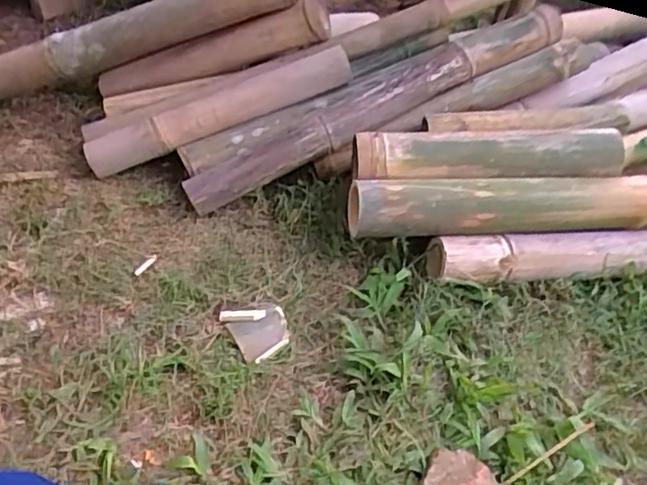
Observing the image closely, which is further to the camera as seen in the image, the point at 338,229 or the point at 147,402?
the point at 338,229

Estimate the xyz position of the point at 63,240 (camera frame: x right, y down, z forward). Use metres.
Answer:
(-0.340, -0.003, 0.801)

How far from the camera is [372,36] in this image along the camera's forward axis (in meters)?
0.931

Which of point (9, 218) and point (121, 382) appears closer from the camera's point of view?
point (121, 382)

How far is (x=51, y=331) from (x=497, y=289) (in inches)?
21.46

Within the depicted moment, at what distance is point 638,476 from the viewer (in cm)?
65.3

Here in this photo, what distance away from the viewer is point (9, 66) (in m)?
1.003

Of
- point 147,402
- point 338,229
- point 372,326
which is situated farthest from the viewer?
point 338,229

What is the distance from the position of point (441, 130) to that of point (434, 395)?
363mm

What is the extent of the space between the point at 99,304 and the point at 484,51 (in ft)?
2.180

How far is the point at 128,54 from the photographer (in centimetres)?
95.5

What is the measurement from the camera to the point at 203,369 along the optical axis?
2.260 feet

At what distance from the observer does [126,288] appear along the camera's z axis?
0.752 metres

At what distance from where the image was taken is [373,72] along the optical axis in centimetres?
93.8

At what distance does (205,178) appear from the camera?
2.749 ft

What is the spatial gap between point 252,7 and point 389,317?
19.42 inches

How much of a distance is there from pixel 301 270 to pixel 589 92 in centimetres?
54.4

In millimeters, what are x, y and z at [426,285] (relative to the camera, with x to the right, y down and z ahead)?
(127, 54, 753)

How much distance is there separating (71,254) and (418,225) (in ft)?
1.462

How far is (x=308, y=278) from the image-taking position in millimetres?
803

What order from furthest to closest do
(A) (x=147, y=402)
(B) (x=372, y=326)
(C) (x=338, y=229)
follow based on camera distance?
(C) (x=338, y=229)
(B) (x=372, y=326)
(A) (x=147, y=402)

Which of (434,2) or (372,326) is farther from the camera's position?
(434,2)

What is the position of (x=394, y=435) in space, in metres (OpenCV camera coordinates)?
(0.074, 0.203, 0.641)
